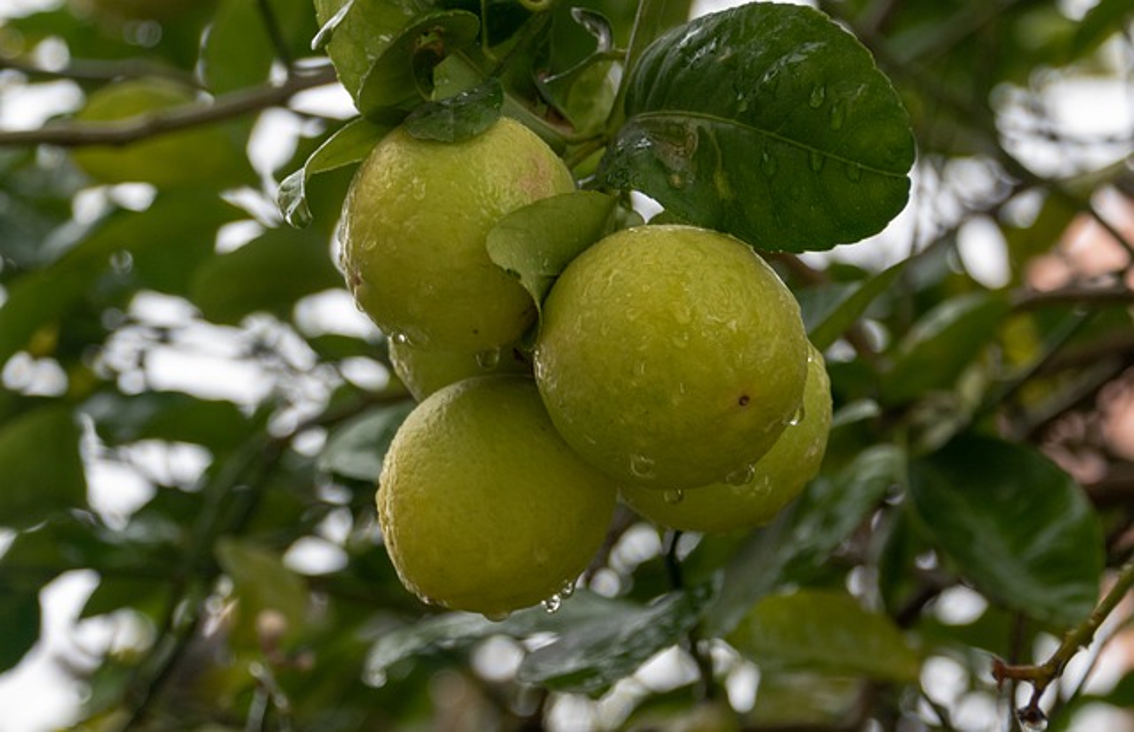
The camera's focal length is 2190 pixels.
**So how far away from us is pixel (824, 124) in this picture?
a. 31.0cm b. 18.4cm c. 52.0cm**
c

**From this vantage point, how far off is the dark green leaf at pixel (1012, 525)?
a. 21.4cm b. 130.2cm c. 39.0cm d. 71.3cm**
d

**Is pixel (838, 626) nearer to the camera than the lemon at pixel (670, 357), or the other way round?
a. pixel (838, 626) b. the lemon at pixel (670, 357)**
b

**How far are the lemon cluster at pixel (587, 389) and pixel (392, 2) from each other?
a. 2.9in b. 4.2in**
b

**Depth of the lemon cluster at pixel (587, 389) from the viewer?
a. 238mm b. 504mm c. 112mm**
b

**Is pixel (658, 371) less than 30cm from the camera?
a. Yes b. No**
b

